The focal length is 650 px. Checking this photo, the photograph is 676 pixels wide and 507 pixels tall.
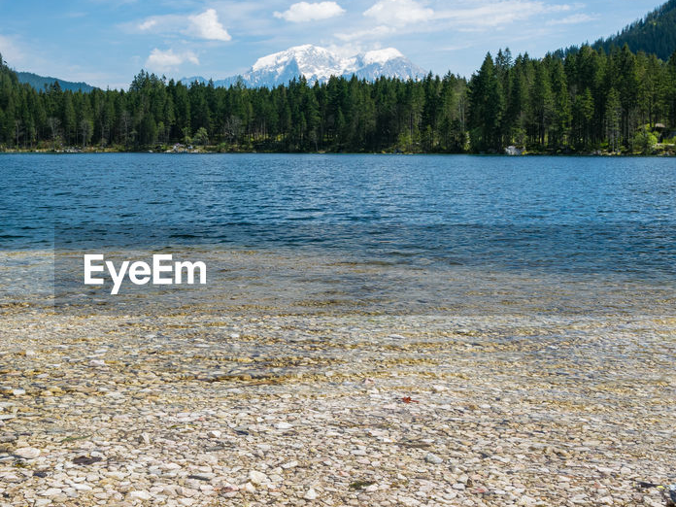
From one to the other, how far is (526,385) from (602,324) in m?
6.04

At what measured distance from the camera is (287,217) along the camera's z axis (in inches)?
1712

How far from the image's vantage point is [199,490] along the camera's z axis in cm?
690

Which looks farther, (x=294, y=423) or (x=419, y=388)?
(x=419, y=388)

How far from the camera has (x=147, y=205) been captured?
50310 millimetres

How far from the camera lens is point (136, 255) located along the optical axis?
26.7 meters

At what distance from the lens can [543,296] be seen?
20393mm

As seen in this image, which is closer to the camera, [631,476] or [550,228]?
[631,476]

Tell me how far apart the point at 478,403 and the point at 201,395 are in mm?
4303

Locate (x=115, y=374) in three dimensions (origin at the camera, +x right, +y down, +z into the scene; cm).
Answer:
(-389, 211, 1092)

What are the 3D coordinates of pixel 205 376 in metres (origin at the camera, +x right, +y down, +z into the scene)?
(-2.33, 2.15, 11.16)

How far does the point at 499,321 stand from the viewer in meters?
16.8

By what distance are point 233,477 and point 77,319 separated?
30.4 feet

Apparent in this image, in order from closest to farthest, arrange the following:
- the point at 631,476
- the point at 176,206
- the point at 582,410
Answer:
the point at 631,476, the point at 582,410, the point at 176,206

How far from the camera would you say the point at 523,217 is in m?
46.6

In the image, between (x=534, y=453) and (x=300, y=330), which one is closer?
(x=534, y=453)

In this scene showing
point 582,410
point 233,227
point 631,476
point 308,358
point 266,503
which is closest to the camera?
point 266,503

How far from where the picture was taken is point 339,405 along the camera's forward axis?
10026 millimetres

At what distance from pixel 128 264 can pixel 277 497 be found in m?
19.4

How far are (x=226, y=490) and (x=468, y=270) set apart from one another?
19038 millimetres

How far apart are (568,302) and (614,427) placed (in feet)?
33.8

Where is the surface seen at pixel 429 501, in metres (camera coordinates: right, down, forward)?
(0.94, 2.64, 7.10)

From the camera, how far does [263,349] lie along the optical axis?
43.2 ft
